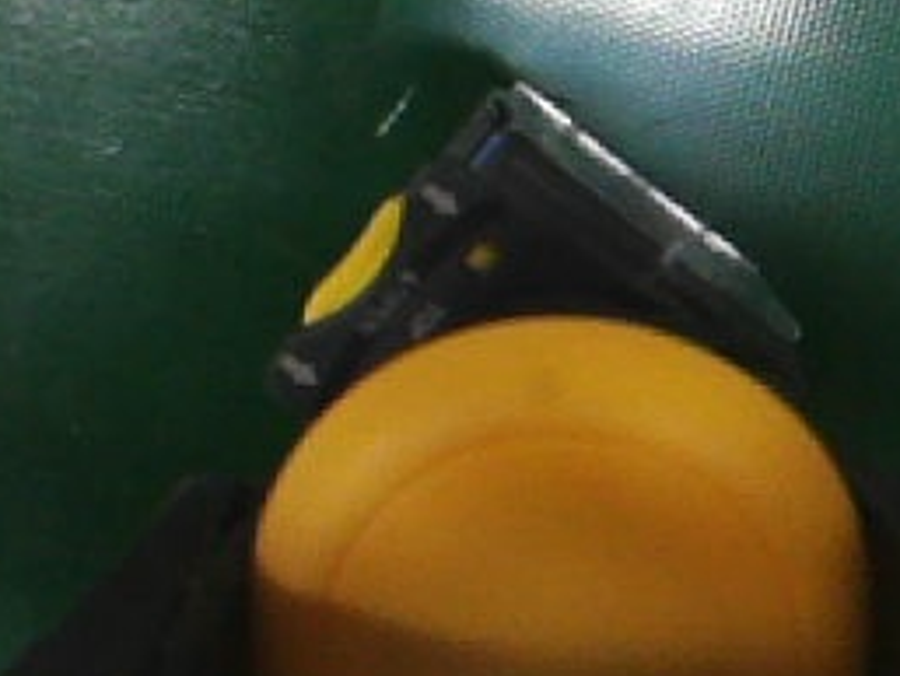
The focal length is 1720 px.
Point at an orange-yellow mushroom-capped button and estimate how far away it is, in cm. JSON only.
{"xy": [562, 590], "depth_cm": 10.0}
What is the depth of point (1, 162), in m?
0.185
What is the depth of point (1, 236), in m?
0.187
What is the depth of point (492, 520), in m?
0.100
